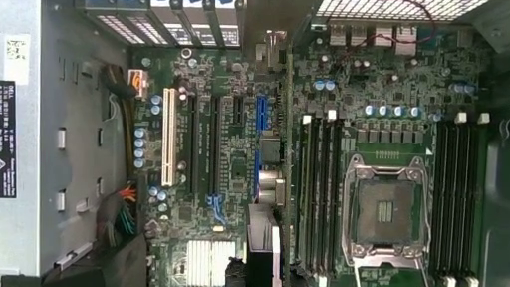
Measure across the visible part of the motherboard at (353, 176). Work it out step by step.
True span ≈ 31.2 cm
Endpoints: (134, 164), (480, 183)
Apparent span = √((480 - 134)² + (183 - 164)²) = 347 px
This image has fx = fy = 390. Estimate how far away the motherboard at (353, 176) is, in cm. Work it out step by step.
Distance from the camera = focal length · true span / apparent span = 390 · 31.2 / 347 = 35.1 cm
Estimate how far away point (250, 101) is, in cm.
35.5
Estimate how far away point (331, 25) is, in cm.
33.2
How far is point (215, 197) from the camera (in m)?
0.354
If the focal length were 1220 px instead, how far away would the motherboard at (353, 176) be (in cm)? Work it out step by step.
Distance from the camera = focal length · true span / apparent span = 1220 · 31.2 / 347 = 109.7 cm
